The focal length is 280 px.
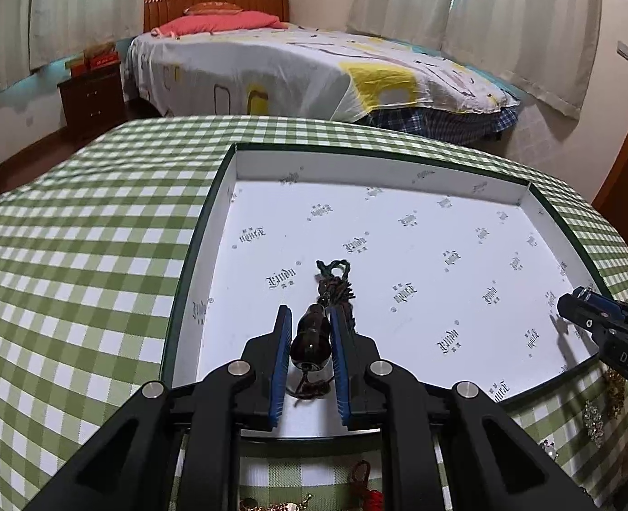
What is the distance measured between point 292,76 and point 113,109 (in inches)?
66.58

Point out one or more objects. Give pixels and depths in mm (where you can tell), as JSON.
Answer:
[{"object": "checked tablecloth", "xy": [61, 243]}, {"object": "dark gourd-shaped pendant", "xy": [310, 339], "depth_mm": 105}, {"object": "green box", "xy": [403, 170], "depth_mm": 239}]

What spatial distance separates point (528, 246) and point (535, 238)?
2.4 centimetres

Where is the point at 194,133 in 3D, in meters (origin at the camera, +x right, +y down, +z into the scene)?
(-0.166, -0.167, 0.339)

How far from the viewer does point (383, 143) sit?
14.37 inches

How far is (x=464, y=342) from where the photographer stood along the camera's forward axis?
5.82 inches

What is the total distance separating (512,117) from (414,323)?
1.525 metres

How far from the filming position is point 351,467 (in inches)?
3.92

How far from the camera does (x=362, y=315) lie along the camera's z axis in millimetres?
156

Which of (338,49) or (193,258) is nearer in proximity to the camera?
(193,258)

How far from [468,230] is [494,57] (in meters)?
1.571

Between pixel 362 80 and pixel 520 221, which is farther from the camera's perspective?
pixel 362 80

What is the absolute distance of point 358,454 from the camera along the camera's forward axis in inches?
4.10

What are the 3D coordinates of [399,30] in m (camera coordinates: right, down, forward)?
(0.564, -1.447, 1.323)

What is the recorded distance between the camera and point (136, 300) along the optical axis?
144 mm

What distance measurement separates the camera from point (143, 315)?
138 mm

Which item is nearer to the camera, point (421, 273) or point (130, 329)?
point (130, 329)

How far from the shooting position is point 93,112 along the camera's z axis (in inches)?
48.72
